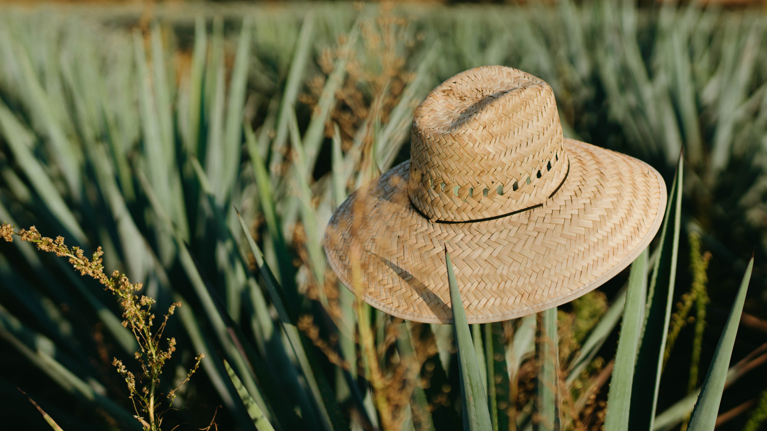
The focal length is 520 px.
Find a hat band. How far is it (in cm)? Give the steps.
Position in the image: (494, 217)
Edge pixels: (421, 215), (563, 183)
Size in the image = √((563 - 421)² + (215 - 183)²) = 146 px
True size ≈ 16.5 cm
Depth = focal length · true size / size in the image = 520 · 16.5 / 146 = 58.8 cm
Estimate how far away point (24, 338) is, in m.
0.871
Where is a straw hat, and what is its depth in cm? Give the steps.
Position in the image: (492, 208)
Edge pixels: (324, 245), (658, 174)
Size in the image = √((658 - 324)² + (245 - 174)²) = 341 px
True size ≈ 37.3 cm
Depth = focal length · true size / size in the image = 520 · 37.3 / 341 = 56.9 cm
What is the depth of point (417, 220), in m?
0.607
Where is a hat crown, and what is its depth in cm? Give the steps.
Position in the image: (486, 146)
Edge pixels: (414, 205), (550, 90)
Size in the image = √((550 - 414)² + (205 - 90)²) = 178 px
True size ≈ 19.7 cm
Depth = focal length · true size / size in the image = 520 · 19.7 / 178 = 57.6 cm
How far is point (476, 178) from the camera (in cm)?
55.9
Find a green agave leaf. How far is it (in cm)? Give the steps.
Position in the image: (656, 315)
Edge pixels: (638, 428), (682, 159)
Size in the image = √((682 - 638)² + (428 - 159)²) = 273 px
True size ≈ 34.1 cm
Depth = focal length · true size / size in the image = 520 · 34.1 / 273 = 65.0 cm
